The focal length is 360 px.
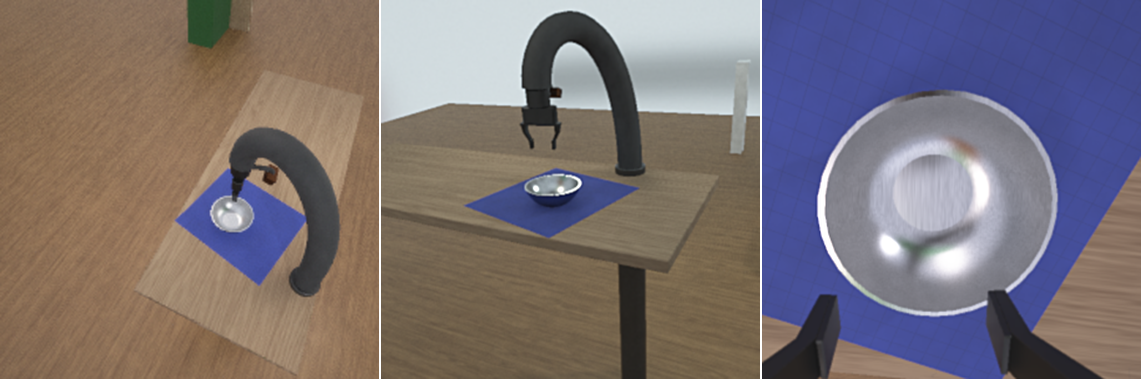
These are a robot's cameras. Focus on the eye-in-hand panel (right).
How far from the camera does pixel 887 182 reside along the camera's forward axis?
0.252 m

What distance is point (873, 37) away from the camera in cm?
23.1

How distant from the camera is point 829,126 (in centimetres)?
24.1

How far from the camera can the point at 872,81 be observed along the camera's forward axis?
0.237 meters

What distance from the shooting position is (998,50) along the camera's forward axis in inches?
9.54

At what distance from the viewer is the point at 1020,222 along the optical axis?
0.247 m

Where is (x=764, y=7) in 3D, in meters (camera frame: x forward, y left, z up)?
(0.218, 0.115, 0.110)

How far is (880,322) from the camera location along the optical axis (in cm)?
28.7

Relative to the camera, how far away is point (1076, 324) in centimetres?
31.0

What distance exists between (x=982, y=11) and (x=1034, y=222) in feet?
0.443

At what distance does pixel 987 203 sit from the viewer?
0.263 metres

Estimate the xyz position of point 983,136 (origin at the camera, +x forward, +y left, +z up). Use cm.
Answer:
(23.8, -1.9, 3.3)

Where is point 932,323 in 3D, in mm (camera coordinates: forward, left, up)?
(293, 17, -112)
